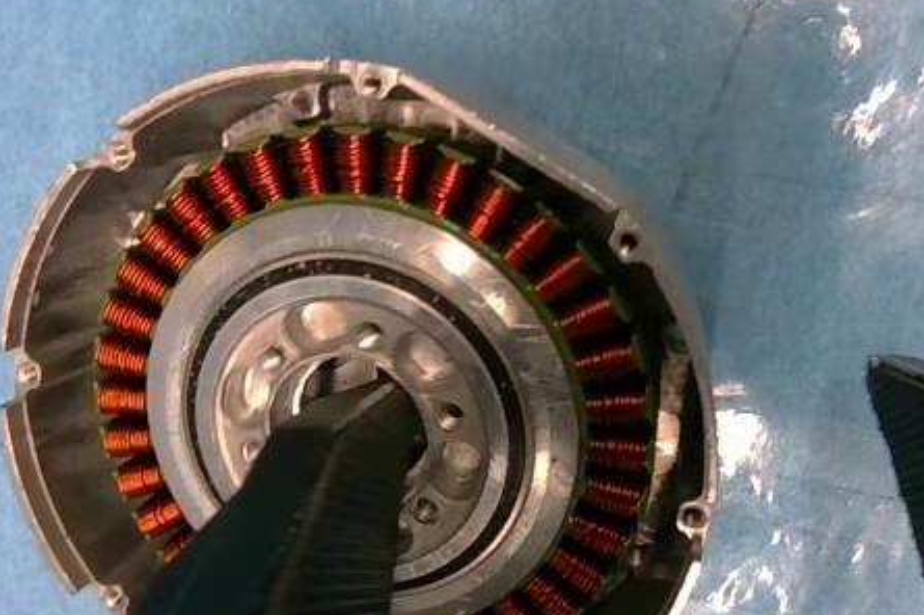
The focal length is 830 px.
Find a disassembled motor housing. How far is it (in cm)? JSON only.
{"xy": [287, 233], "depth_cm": 9.8}
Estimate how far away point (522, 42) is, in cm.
12.8
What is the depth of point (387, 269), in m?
0.098
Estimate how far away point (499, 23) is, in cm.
12.8
